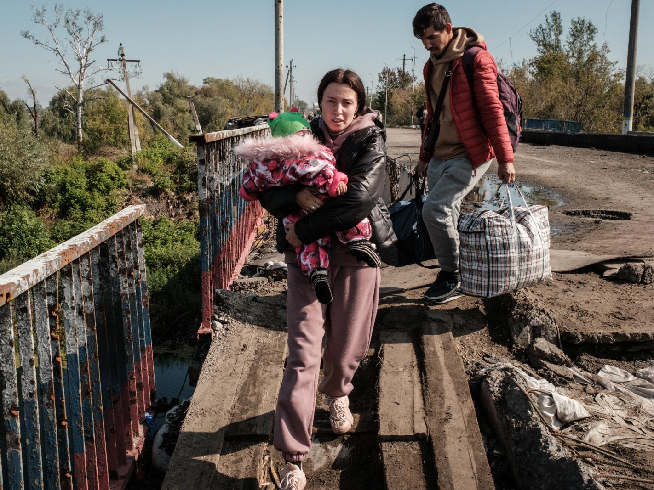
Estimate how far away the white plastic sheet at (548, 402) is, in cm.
268.9
